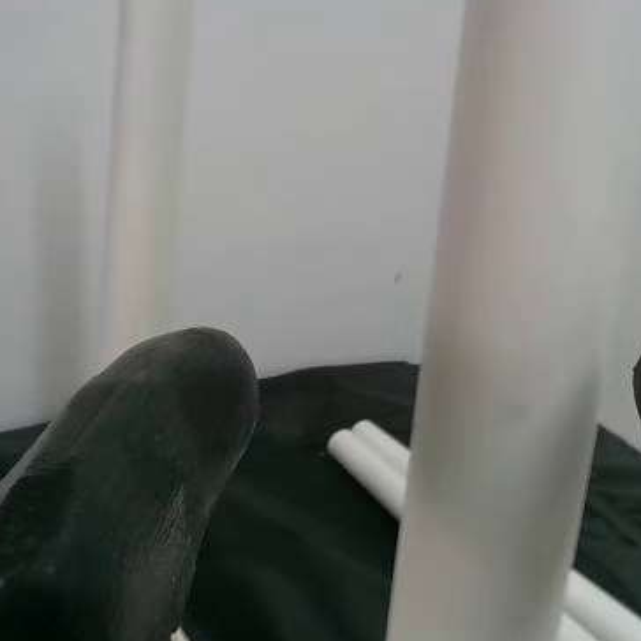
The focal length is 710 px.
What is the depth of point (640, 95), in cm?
9.2
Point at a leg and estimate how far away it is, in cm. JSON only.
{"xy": [520, 338], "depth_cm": 9.4}
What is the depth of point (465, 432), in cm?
9.9
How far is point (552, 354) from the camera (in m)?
0.094
